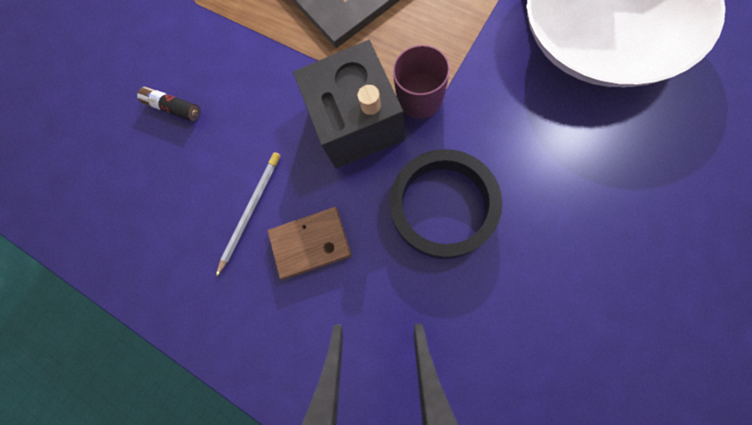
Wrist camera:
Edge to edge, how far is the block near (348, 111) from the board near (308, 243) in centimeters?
4.2
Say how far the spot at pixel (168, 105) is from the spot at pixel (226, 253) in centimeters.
17.1
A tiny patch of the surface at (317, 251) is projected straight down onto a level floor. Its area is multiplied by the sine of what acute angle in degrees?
90
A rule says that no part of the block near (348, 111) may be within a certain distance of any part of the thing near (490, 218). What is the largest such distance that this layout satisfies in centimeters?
2.9
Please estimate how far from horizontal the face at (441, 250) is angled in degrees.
1
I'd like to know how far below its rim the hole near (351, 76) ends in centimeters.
0.5
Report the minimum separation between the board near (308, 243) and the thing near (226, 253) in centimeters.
2.6
